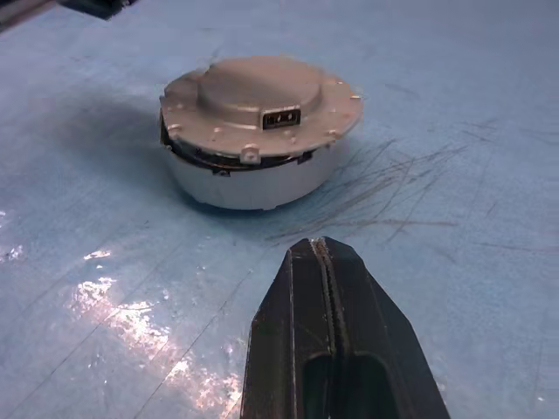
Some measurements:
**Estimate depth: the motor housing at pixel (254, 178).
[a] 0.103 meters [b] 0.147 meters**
[b]

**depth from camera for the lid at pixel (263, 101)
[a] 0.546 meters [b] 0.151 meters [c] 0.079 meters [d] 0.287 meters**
[b]

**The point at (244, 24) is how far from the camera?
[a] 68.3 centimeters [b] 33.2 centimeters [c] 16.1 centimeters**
[b]

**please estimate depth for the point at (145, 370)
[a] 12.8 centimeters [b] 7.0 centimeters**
[a]

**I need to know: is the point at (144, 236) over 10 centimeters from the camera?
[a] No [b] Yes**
[b]

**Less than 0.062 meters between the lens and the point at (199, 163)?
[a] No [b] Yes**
[a]

